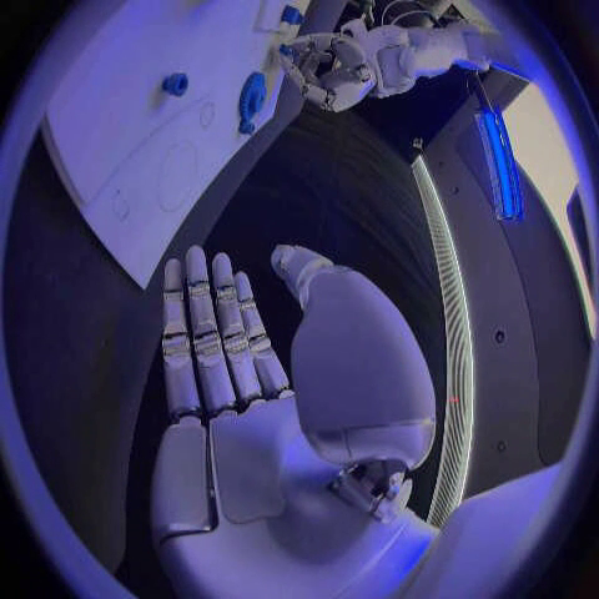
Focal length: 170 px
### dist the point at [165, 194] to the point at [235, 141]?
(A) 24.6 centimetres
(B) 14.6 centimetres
(B)

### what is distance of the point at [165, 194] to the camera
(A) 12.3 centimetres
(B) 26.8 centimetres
(A)

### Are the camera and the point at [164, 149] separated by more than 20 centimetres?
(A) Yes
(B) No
(B)

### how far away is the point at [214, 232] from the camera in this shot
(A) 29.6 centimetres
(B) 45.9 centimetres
(A)

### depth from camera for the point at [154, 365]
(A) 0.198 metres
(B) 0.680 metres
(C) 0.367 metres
(A)

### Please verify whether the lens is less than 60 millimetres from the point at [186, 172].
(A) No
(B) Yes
(A)

